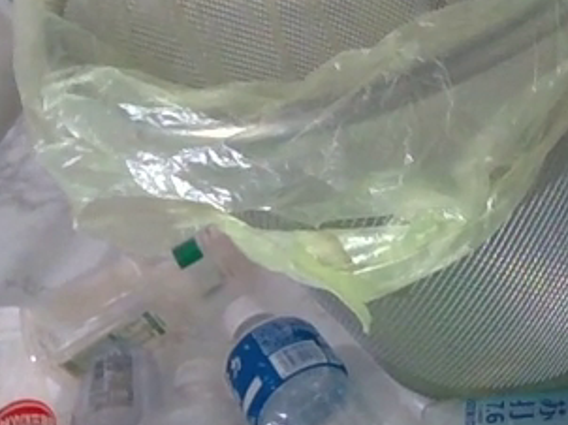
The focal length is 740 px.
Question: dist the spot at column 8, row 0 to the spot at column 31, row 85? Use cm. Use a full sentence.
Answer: A straight line from the spot at column 8, row 0 to the spot at column 31, row 85 would be 72.5 cm long.

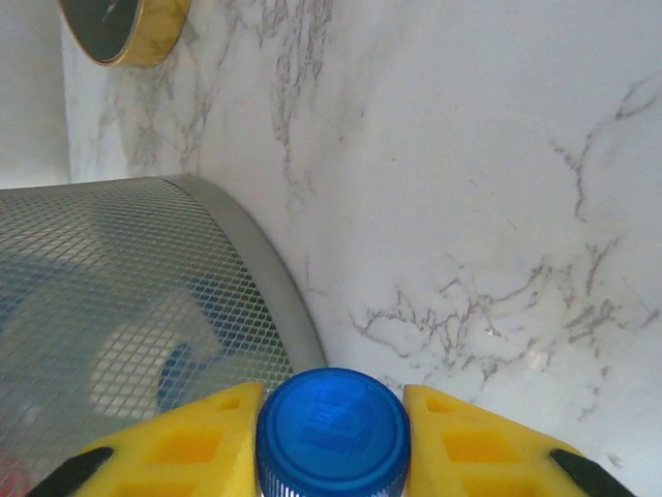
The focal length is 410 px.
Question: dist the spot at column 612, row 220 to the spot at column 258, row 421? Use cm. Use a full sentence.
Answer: A straight line from the spot at column 612, row 220 to the spot at column 258, row 421 would be 8.5 cm long.

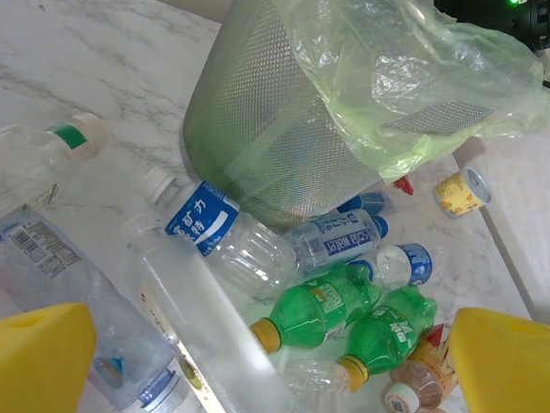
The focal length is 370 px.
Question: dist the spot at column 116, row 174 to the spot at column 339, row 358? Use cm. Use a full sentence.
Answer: A straight line from the spot at column 116, row 174 to the spot at column 339, row 358 would be 29.3 cm long.

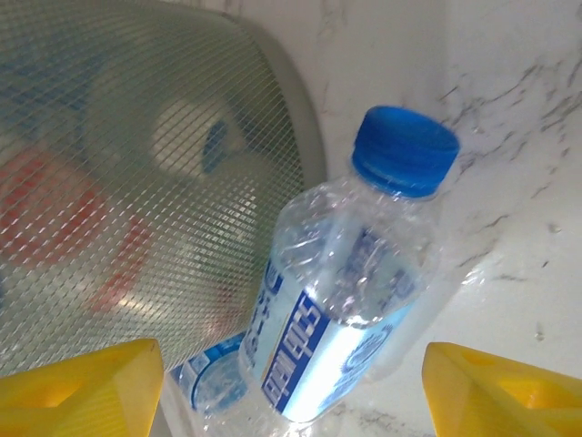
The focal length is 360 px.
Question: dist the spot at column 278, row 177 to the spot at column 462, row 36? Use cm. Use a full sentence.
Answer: A straight line from the spot at column 278, row 177 to the spot at column 462, row 36 would be 9.0 cm long.

